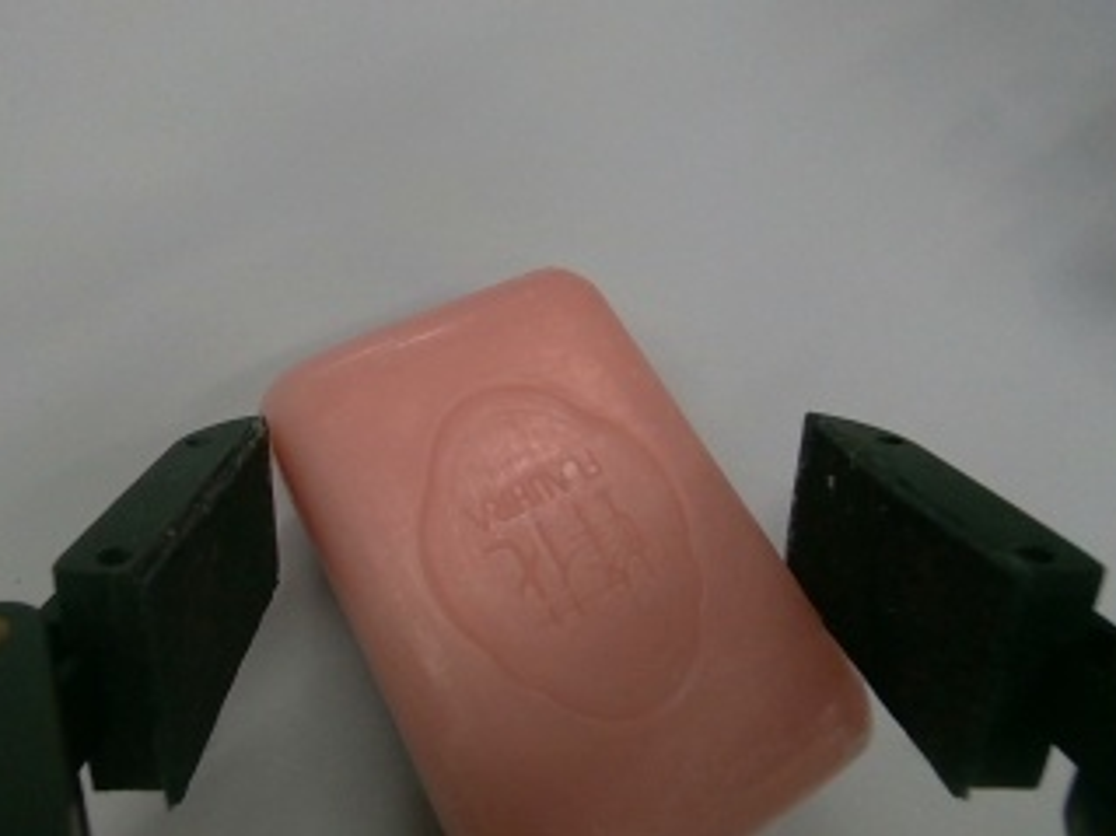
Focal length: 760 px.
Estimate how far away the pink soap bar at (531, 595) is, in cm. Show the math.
Actual size ≈ 5.1 cm
Edges: (371, 669), (739, 500)
Size in pixels = sqrt((739 - 371)^2 + (669 - 500)^2) = 405 px
Depth = focal length * actual size / size in pixels = 760 * 5.1 / 405 = 9.6 cm
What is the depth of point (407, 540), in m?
0.092
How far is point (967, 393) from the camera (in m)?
0.138
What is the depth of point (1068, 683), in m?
0.065
